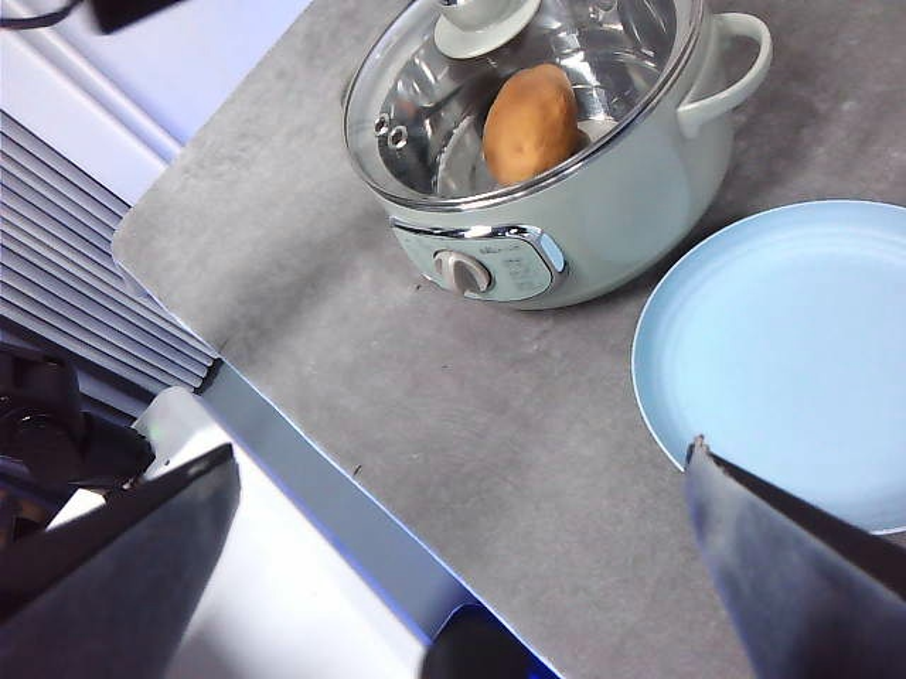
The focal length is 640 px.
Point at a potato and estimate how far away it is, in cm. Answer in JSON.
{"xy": [530, 128], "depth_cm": 41.7}
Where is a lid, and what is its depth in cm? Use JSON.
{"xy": [419, 102], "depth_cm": 48.0}
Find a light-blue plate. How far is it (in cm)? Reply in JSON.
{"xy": [769, 347], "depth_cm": 38.2}
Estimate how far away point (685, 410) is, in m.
0.384
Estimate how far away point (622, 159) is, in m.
0.345
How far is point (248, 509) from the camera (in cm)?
49.9
